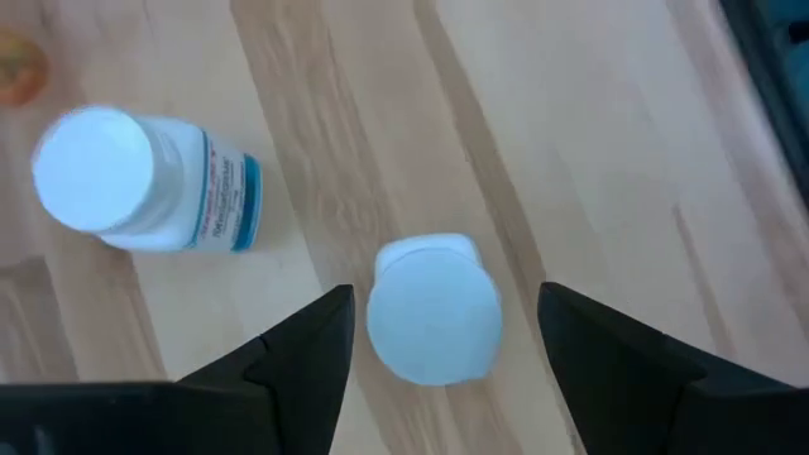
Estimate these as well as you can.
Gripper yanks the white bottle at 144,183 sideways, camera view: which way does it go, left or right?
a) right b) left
a
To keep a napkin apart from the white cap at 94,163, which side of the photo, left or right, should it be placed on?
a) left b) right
b
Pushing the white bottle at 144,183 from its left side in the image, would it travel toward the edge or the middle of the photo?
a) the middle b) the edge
a
